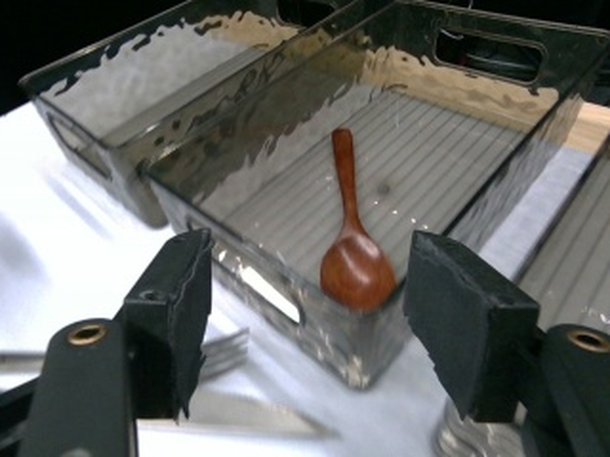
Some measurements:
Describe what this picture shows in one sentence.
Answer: A gripper's two black fingers are in front of clear, smoky plastic bins on a white surface, with a wooden spoon in the middle bin and blurry metal cutlery lying nearby.
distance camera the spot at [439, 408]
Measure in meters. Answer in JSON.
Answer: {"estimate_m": 0.201}
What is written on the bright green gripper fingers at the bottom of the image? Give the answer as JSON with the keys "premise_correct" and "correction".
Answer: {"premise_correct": false, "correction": "The gripper fingers are black, not bright green, and no writing can be made out on them."}
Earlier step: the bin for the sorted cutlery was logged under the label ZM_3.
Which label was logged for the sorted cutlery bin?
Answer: The sorted cutlery bin was logged under the label ZM_3.
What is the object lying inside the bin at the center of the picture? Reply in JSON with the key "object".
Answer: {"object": "wooden spoon"}
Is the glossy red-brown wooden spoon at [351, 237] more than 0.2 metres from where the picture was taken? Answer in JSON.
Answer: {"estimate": true}
